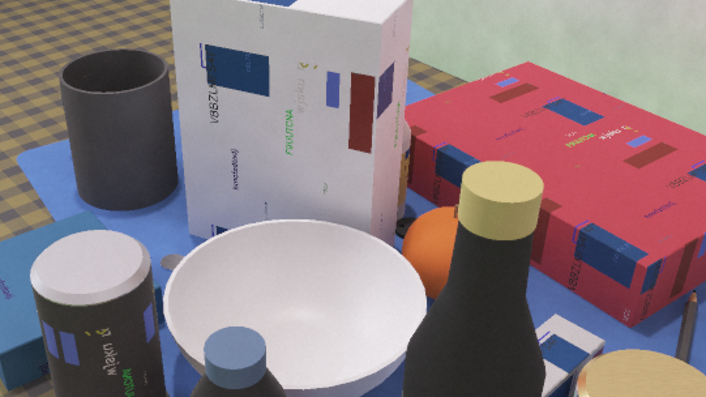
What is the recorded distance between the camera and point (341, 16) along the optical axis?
20.95 inches

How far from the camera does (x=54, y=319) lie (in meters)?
0.438

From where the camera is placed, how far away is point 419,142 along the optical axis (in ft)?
2.372

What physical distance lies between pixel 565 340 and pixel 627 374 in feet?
0.143

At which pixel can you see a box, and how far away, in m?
[604, 186], 0.667 m

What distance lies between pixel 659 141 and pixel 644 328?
18.6 centimetres

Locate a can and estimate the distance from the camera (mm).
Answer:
[102,338], 444 mm

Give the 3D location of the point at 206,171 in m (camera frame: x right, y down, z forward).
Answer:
(-0.112, -0.021, 0.642)

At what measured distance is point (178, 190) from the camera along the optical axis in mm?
740

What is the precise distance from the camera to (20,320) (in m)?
0.539

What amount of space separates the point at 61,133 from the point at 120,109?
19.3cm

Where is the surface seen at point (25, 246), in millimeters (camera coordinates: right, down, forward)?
(-243, 36, 607)

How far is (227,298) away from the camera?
588 mm

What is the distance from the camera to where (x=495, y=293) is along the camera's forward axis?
13.38 inches

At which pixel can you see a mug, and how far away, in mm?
(120, 128), 667 mm

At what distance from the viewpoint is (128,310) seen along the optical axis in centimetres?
44.5

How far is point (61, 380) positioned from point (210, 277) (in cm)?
14.2
